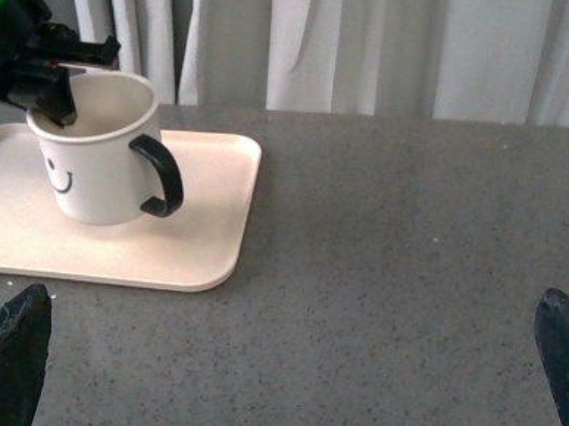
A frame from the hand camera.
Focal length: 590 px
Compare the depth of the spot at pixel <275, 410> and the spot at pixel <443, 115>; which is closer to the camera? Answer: the spot at pixel <275, 410>
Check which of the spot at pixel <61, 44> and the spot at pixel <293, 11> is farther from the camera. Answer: the spot at pixel <293, 11>
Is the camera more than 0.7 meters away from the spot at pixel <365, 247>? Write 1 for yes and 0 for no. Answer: 0
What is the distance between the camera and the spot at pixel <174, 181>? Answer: 0.415 meters
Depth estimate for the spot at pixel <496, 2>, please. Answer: 0.565 meters
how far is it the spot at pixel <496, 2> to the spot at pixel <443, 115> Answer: 0.138 meters
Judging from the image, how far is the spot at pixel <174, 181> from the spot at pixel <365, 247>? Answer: 0.168 meters
